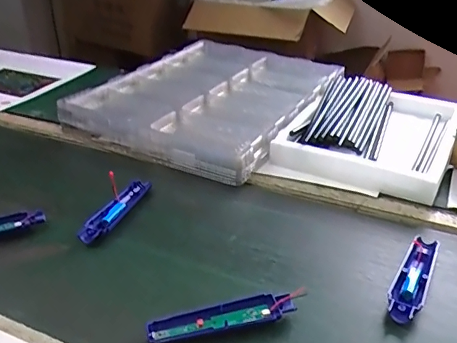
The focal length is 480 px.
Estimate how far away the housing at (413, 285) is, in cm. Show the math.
Edge pixels: (420, 236), (396, 323)
Physical size ≈ 11.4 cm
Size in pixels = √((420 − 396)² + (323 − 236)²) = 90 px
Distance from the camera = focal length × physical size / size in pixels = 480 × 11.4 / 90 = 60.8 cm
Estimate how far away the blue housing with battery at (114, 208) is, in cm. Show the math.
Edge pixels: (80, 240), (150, 182)
Physical size ≈ 13.9 cm
Size in pixels = √((150 − 80)² + (240 − 182)²) = 91 px
Distance from the camera = focal length × physical size / size in pixels = 480 × 13.9 / 91 = 73.3 cm
